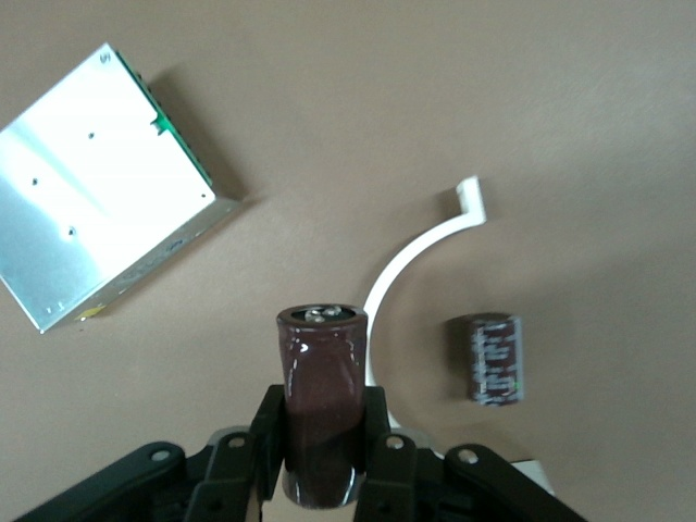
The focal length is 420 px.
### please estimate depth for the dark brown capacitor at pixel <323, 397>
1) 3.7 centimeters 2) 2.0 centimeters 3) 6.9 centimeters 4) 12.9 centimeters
4

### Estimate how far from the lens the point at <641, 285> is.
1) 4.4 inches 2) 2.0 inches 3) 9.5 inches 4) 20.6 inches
3

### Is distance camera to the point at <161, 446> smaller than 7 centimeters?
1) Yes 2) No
2

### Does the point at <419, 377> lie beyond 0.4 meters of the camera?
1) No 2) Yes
1

